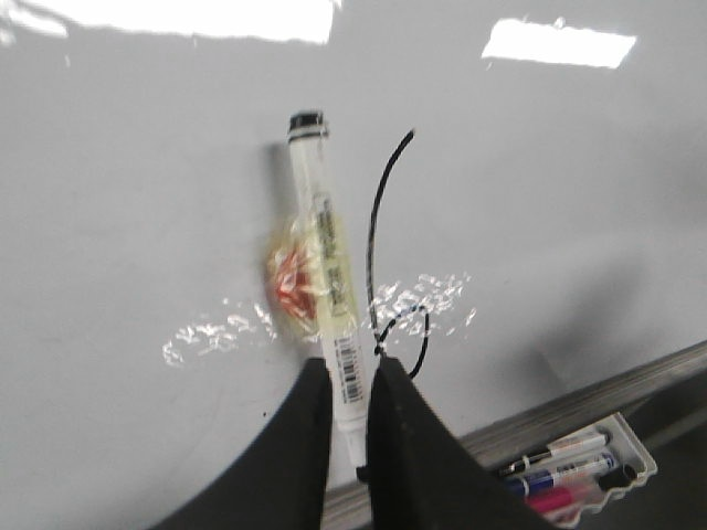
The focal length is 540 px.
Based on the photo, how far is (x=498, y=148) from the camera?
11.38 inches

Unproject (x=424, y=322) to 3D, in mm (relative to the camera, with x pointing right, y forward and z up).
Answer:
(34, 260, -38)

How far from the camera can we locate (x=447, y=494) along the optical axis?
0.068 metres

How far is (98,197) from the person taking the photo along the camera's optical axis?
0.603 feet

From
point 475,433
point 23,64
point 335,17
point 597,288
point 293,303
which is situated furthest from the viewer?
point 597,288

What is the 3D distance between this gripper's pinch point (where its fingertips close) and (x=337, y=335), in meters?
0.088

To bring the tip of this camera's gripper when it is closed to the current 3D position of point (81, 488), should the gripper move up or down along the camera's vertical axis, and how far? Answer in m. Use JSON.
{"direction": "down", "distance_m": 0.047}

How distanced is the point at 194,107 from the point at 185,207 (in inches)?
1.45

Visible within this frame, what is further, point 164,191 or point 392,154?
point 392,154

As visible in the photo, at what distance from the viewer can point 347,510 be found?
0.766 ft

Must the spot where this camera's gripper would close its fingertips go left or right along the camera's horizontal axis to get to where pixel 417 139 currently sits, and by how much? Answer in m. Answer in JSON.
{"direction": "right", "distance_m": 0.030}

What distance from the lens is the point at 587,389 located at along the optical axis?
32.8 centimetres

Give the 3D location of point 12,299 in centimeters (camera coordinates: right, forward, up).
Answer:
(-10.6, 17.1, -1.8)

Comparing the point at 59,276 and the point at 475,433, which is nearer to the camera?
the point at 59,276

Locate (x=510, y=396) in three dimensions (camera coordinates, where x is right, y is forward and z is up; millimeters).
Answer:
(83, 291, -82)

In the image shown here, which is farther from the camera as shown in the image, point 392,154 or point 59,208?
point 392,154

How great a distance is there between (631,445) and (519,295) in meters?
0.341

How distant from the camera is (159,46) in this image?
193 millimetres

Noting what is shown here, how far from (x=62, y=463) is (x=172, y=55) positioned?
14.2 centimetres

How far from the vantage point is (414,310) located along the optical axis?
0.257 m

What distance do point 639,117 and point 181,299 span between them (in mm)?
314

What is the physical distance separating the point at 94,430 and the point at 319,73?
159mm

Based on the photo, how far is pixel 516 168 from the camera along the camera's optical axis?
29.6cm

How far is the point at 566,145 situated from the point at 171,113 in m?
0.226

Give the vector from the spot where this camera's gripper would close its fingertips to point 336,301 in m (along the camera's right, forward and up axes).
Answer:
(-0.006, 0.087, 0.011)

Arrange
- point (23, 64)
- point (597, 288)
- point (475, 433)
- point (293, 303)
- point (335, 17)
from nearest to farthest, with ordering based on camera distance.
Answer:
point (23, 64)
point (293, 303)
point (335, 17)
point (475, 433)
point (597, 288)

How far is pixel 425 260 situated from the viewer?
0.857ft
